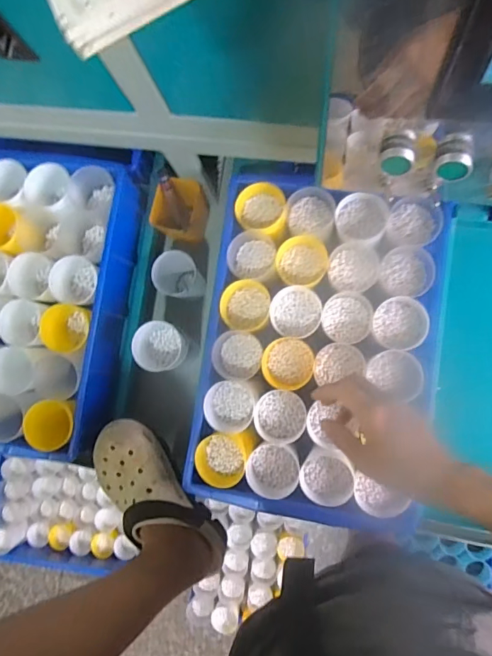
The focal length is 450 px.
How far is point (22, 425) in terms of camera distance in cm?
56.5

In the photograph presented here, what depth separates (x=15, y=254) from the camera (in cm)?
60.2

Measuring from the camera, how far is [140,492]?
0.567 meters

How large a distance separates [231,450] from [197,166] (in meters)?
0.379

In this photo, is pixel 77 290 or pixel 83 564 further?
pixel 83 564

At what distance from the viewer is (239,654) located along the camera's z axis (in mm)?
383

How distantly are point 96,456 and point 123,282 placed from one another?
245 millimetres

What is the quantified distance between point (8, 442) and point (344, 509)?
0.420 meters

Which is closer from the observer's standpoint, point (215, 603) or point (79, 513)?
point (215, 603)

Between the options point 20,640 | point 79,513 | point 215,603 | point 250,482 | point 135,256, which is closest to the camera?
point 20,640

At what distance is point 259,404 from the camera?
1.824 feet

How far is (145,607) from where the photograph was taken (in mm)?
468

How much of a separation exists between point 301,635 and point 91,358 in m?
0.391

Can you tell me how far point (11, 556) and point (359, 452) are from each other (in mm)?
1131

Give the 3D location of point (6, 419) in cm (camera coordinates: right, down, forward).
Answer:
(-30.8, 11.8, 57.5)

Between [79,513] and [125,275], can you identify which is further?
[79,513]

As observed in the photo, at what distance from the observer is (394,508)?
0.514m

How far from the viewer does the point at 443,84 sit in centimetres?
29.2

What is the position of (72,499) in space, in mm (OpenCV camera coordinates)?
(-456, 452, 1179)

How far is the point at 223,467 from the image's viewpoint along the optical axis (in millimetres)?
560

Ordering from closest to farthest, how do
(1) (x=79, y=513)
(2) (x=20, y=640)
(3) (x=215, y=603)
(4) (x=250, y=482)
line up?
(2) (x=20, y=640) < (4) (x=250, y=482) < (3) (x=215, y=603) < (1) (x=79, y=513)

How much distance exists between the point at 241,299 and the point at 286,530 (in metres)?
0.694

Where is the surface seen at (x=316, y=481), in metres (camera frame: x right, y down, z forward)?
(0.084, 0.183, 0.536)
